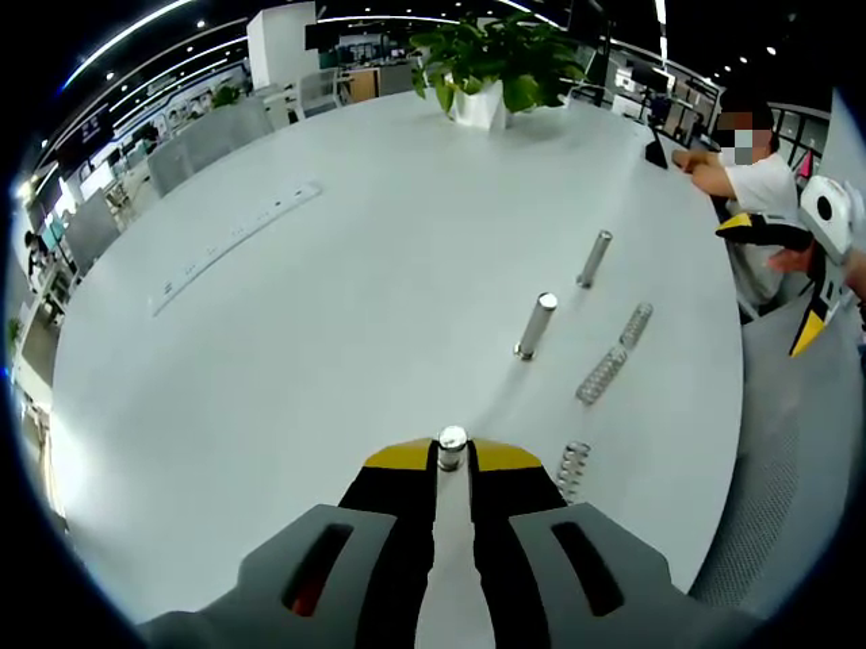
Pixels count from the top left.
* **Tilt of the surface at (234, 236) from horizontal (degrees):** 0
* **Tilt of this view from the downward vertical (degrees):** 36
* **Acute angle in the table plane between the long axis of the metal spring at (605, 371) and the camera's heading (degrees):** 55
